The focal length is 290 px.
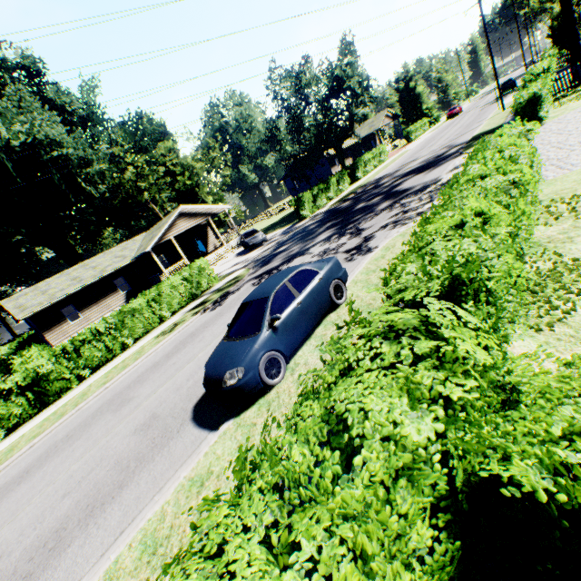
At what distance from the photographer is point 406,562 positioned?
1.78 metres

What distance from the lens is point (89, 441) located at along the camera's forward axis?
8.46m

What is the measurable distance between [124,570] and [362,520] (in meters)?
4.67

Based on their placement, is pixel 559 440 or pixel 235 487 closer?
pixel 559 440

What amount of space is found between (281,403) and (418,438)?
4289mm

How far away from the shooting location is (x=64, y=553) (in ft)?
16.8

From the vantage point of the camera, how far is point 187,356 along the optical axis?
10742 millimetres

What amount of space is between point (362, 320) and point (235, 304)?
10838 mm

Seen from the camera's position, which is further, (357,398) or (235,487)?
(235,487)

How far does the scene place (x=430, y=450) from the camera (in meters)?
1.63

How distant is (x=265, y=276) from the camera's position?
15.7 meters

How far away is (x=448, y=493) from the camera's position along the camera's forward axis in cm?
209

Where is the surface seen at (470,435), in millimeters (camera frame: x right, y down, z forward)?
(1413, 1135, 2277)

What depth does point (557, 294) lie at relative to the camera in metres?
4.82

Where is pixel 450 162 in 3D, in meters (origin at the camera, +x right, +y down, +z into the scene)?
(10.25, -8.22, 18.58)

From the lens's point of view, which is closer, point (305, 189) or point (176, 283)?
point (176, 283)

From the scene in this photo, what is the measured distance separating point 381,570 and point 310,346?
18.4 feet

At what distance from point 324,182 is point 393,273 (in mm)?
28367

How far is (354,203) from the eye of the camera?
73.0 feet

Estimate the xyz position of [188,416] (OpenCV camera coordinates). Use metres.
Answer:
(-2.50, 3.07, 7.10)

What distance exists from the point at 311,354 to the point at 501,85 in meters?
55.4

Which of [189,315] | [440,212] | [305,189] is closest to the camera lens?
[440,212]

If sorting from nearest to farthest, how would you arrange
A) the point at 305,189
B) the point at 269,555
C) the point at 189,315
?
the point at 269,555 → the point at 189,315 → the point at 305,189
